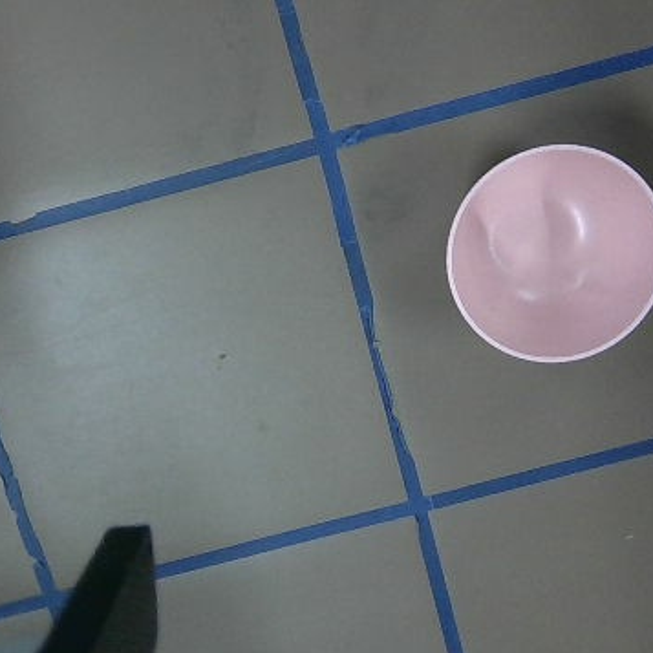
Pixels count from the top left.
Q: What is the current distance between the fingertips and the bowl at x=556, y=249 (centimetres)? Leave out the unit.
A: 37
